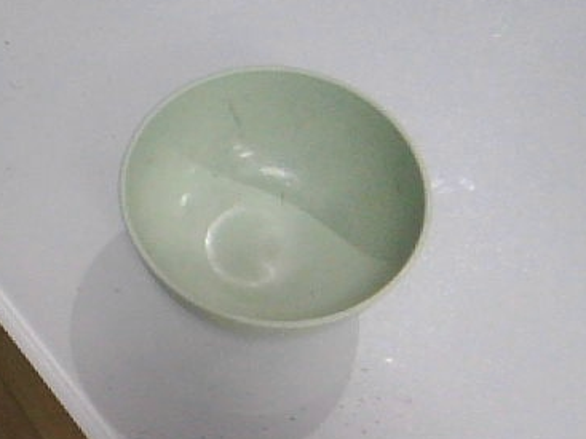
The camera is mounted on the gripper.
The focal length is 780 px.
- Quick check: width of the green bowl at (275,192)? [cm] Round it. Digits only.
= 13
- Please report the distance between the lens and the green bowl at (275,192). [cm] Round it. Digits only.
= 39
